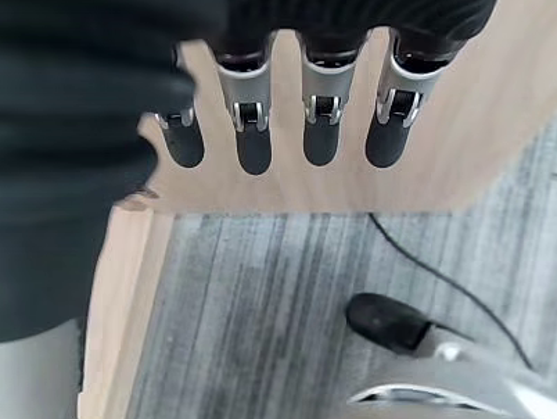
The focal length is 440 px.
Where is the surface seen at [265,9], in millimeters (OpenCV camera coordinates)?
(-3, -35, 82)

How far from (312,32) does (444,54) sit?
0.169 feet

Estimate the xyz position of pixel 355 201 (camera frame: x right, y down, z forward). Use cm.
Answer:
(9.9, -0.8, 58.3)

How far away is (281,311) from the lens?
2.063 feet

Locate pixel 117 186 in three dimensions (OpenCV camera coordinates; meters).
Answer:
(-0.023, -0.003, 0.060)

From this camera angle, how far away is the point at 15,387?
5.8 centimetres

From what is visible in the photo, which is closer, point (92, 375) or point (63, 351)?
point (63, 351)

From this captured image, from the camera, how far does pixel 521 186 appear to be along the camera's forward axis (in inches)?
24.90

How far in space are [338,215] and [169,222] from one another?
0.838ft

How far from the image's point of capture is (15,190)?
4.7 cm

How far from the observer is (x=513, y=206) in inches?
24.74

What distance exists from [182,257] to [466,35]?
1.969ft

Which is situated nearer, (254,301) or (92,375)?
(92,375)

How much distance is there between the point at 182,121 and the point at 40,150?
0.336 feet

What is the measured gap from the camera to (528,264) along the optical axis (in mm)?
611

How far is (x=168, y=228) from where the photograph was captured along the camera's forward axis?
660 millimetres

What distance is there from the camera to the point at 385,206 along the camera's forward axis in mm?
602

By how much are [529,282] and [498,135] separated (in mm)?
338

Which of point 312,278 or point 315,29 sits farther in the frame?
point 312,278

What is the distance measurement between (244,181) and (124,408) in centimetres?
39.2

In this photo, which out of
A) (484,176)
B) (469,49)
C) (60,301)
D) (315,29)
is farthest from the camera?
(484,176)

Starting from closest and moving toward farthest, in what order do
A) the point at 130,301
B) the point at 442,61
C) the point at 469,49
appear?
the point at 442,61
the point at 469,49
the point at 130,301

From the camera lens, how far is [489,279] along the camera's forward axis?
0.611m
